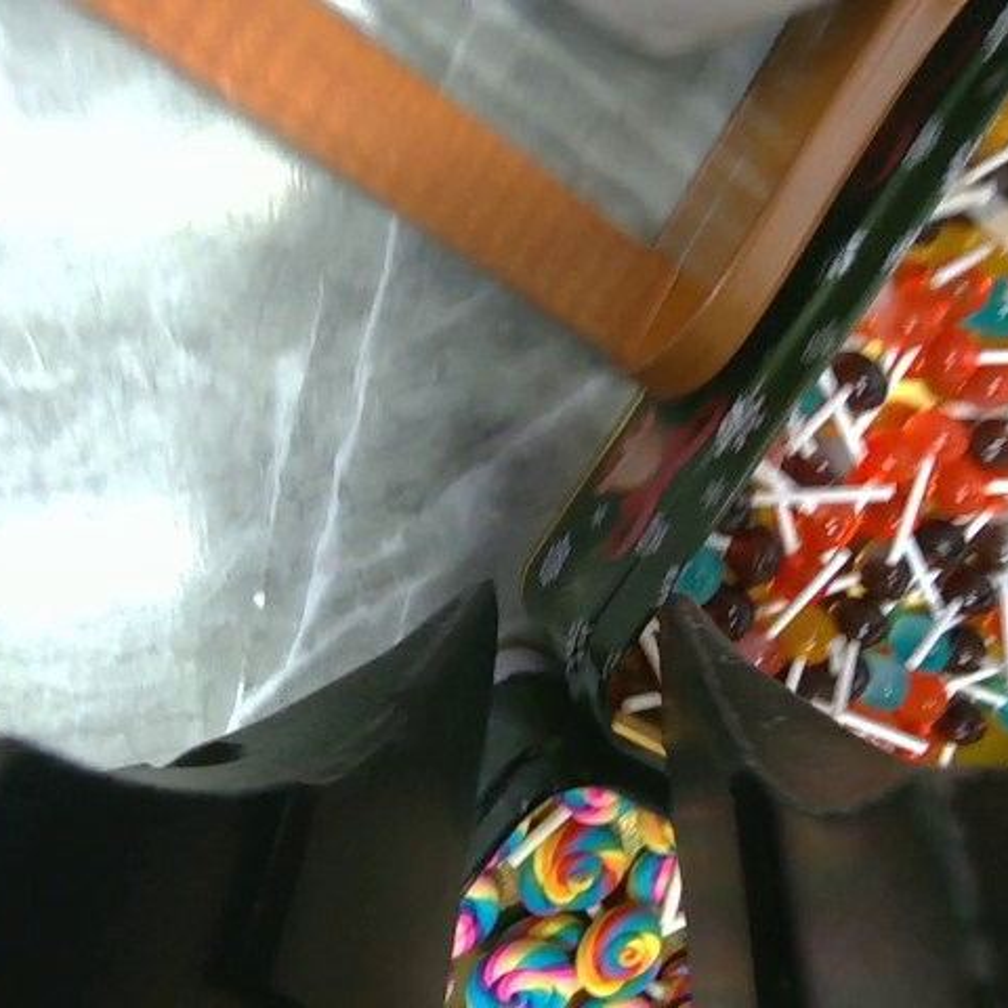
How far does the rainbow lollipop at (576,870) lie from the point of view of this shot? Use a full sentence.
The depth of the rainbow lollipop at (576,870) is 19.9 cm.
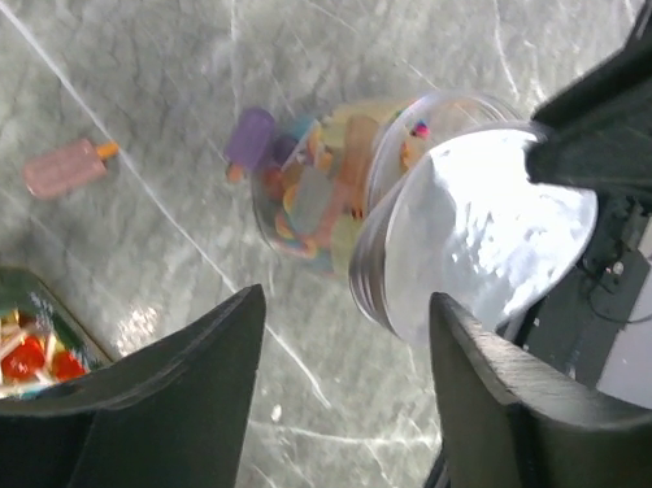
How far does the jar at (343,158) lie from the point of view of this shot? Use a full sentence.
The depth of the jar at (343,158) is 19.2 cm.
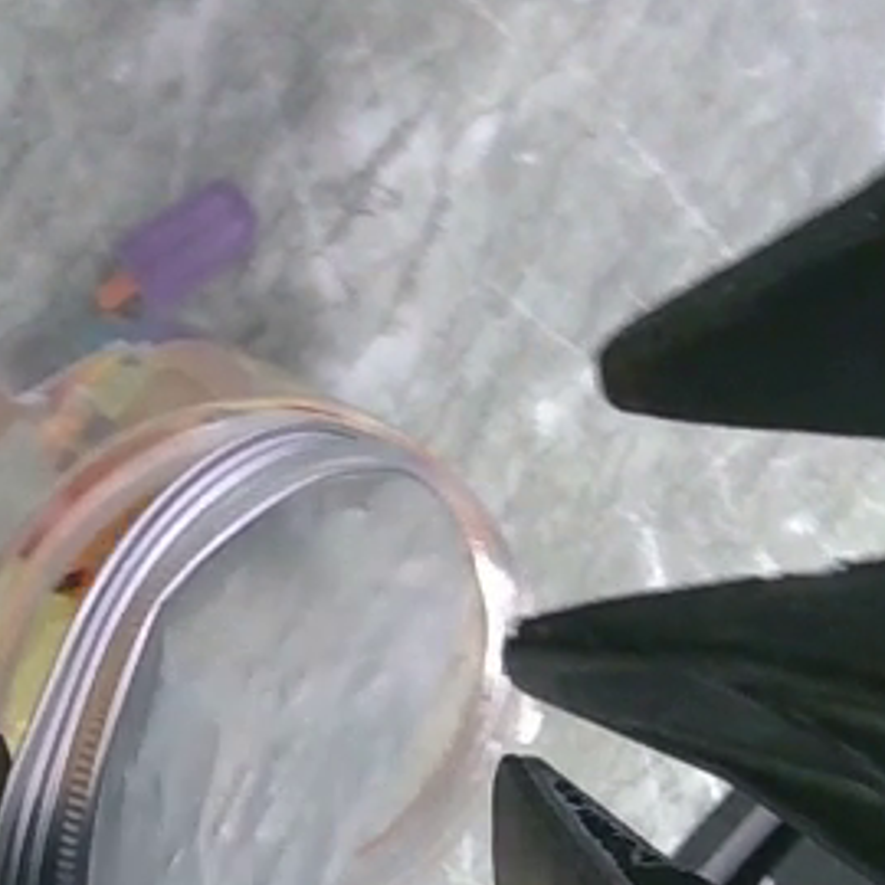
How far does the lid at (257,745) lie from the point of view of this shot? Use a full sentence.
The depth of the lid at (257,745) is 15.2 cm.
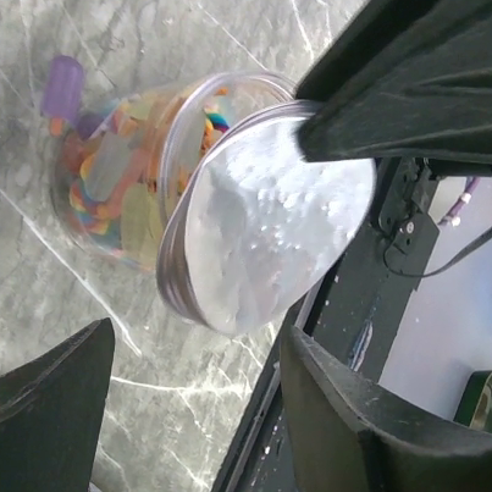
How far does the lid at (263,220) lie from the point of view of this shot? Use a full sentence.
The depth of the lid at (263,220) is 15.9 cm.
